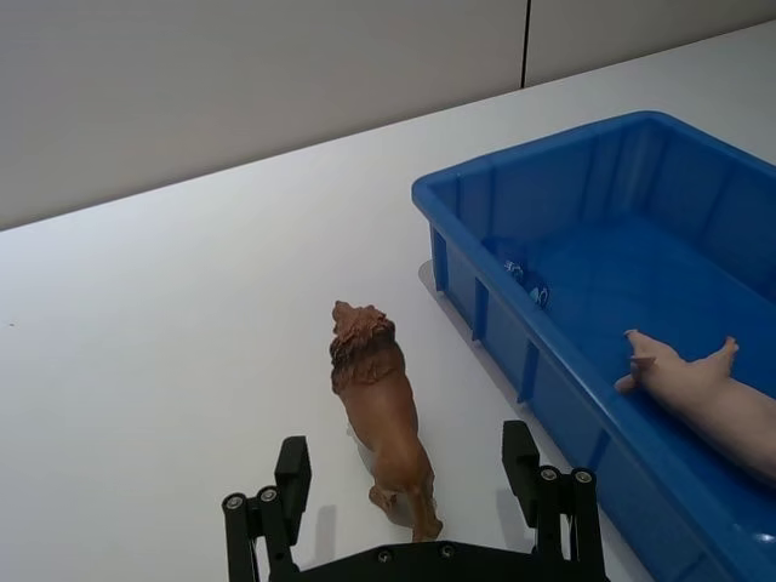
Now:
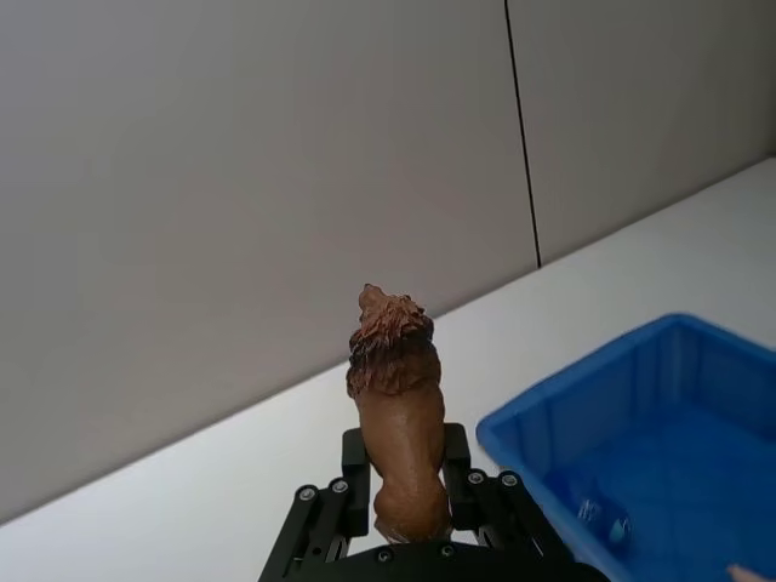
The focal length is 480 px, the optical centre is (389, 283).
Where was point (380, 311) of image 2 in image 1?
moved
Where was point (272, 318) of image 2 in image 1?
[218, 82]
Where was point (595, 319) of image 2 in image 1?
hidden
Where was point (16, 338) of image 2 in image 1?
out of view
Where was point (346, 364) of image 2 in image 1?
[297, 152]
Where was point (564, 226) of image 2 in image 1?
[556, 45]
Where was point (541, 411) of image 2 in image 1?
[485, 181]
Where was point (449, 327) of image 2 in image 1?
[412, 131]
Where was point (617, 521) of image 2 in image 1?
[536, 289]
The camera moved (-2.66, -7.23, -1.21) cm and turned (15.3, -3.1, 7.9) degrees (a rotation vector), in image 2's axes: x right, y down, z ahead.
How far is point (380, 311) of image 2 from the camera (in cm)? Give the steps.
Same point in image 1: it moved, so can't triangulate
Depth by eye ≈ 16.8 cm
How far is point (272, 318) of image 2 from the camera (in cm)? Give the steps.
Same point in image 1: (218, 82)
Lens distortion: small
With the camera's turn undone = (218, 82) rotated by (-15.3, 3.1, -7.9) degrees = (241, 243)
Disparity in y = 243 − 318 = -75 px
Pixels from centre = 243 − 283 = -40 px
Depth = (focal length × move down − pixels from centre × move ahead) / disparity = (480 × (-7.23) − (-40) × (-1.21)) / (-75) = (-3470.4 − 48.4) / (-75) = -3518.8 / (-75) = 46.9 cm
